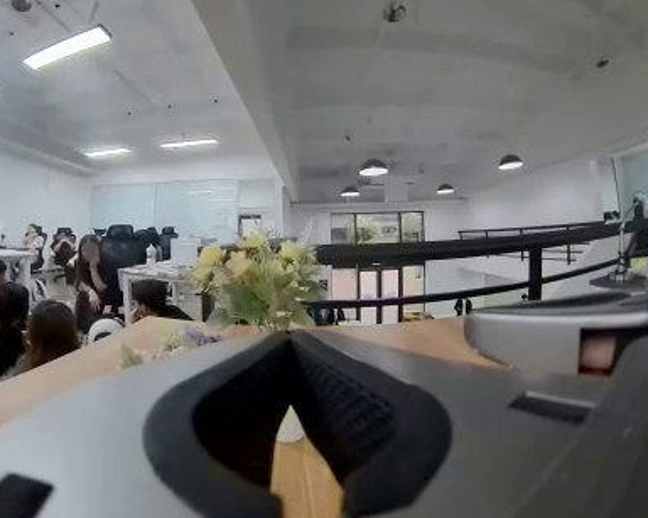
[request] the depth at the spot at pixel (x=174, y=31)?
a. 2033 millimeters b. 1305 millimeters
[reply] a
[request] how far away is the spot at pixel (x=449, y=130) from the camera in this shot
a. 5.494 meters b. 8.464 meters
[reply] a
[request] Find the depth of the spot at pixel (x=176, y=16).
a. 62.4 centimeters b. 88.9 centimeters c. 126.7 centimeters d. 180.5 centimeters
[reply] d
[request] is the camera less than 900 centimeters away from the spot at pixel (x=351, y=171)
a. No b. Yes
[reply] b
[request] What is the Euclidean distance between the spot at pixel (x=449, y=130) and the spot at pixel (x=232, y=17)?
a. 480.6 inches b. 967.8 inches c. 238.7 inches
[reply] c
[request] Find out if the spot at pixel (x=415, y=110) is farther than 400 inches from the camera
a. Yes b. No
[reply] b
